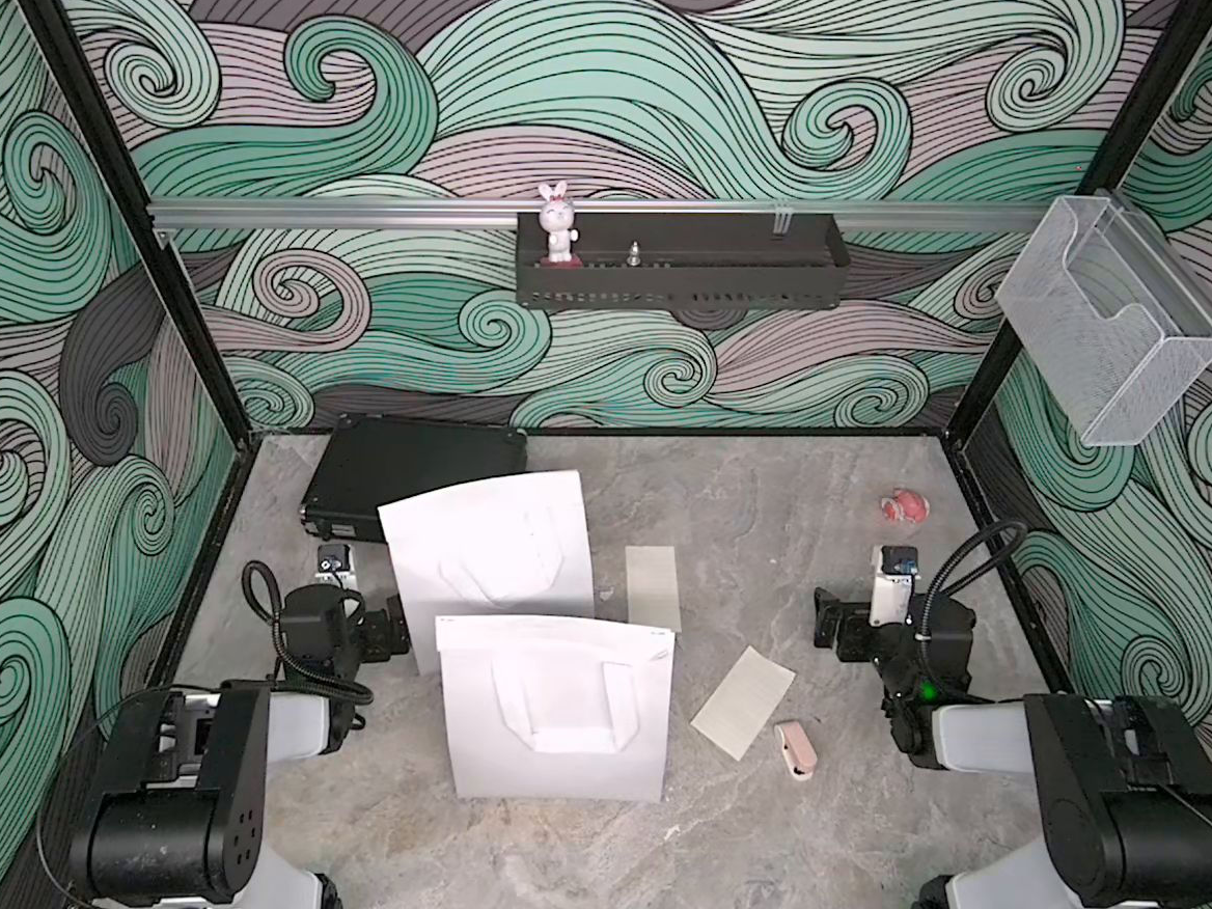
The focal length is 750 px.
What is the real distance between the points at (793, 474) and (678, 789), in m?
0.539
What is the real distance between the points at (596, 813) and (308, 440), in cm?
74.6
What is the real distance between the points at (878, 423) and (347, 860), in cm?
103.2
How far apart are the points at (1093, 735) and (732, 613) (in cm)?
54.2
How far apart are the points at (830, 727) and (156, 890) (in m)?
0.733
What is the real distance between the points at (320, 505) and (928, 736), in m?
0.800
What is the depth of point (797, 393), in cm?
122.9
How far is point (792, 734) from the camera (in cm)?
88.0
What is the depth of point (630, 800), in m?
0.857
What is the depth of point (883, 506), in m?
1.121
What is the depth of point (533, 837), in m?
0.836
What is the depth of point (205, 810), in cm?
45.8
